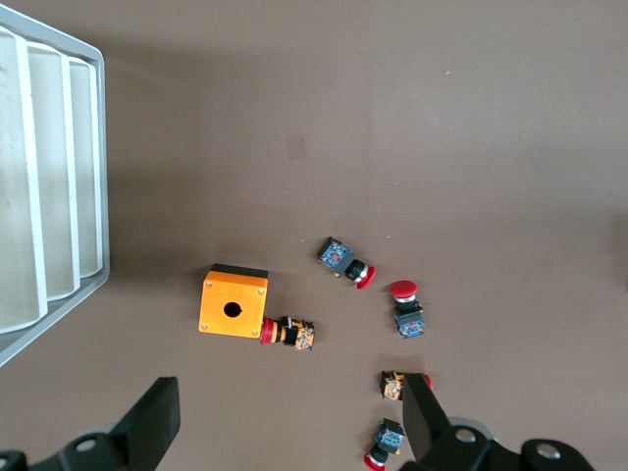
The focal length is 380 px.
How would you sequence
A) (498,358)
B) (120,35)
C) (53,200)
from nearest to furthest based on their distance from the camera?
(53,200) < (120,35) < (498,358)

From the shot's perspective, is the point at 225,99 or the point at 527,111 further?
the point at 527,111

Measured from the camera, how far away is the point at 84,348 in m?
0.538

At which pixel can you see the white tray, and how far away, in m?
(58, 196), 0.390 m

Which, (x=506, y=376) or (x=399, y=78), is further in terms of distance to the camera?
(x=506, y=376)

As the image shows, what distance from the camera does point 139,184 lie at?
48.6 centimetres

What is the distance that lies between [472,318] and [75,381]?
1.960 ft

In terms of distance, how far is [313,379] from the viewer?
1.913 ft

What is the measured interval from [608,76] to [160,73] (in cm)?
57.6

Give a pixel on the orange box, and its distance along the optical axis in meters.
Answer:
(234, 305), 0.486 meters

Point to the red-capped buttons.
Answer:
(402, 305)

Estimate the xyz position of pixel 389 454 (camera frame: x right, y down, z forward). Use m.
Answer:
(0.121, 0.361, 0.634)

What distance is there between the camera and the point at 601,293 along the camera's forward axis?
0.588 metres

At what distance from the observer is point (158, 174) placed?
0.485 metres

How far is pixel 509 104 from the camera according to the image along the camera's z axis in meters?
0.498

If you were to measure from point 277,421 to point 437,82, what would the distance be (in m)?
0.545

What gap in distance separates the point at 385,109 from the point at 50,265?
1.397 ft

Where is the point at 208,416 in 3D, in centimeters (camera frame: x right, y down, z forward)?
(-16.8, 27.3, 58.4)

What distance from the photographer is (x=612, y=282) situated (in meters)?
0.584

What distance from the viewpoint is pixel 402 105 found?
0.487m
